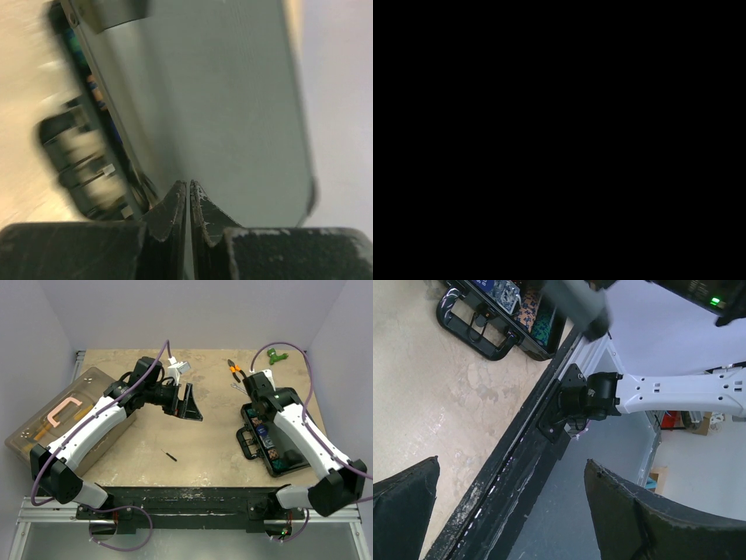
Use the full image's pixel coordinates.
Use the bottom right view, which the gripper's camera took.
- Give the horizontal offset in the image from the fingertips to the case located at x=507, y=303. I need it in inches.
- My estimate is 0.9 in to the left.
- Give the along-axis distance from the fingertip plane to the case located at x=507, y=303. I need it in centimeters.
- Looks like 36.7 cm.
